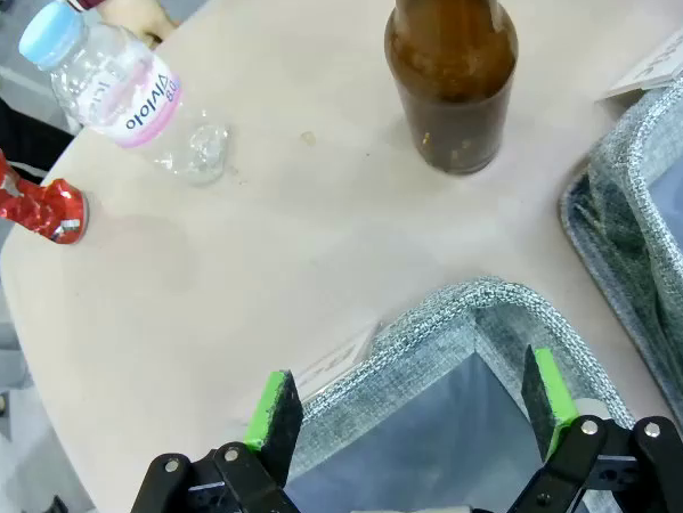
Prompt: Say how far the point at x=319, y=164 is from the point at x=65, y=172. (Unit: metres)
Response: About 0.272 metres, straight-line.

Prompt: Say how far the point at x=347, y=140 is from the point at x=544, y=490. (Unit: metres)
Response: About 0.235 metres, straight-line.

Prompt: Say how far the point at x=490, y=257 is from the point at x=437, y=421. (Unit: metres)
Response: About 0.101 metres, straight-line.

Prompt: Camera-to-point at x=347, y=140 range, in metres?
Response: Approximately 0.265 metres.

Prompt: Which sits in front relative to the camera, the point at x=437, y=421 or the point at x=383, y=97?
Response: It looks like the point at x=437, y=421 is nearer.

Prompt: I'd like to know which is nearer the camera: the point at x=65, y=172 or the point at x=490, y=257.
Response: Should be the point at x=490, y=257.

